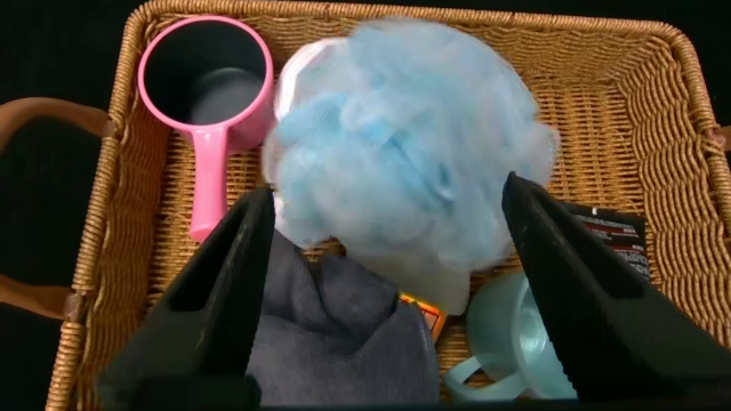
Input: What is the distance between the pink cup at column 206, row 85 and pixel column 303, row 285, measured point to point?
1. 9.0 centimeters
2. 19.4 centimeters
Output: 2
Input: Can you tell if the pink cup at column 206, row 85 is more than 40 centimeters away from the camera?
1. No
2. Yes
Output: 1
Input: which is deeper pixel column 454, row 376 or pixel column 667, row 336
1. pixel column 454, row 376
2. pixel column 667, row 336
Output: 1
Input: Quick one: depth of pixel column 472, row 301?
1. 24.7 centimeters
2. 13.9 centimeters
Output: 1
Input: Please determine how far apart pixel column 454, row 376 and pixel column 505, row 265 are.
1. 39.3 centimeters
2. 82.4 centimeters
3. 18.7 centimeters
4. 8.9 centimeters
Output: 4
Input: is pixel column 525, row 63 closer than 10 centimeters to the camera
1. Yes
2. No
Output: 2
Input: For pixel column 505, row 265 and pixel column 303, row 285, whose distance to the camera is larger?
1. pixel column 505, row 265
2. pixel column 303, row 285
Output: 1
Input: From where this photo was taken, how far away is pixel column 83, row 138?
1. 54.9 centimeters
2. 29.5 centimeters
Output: 2
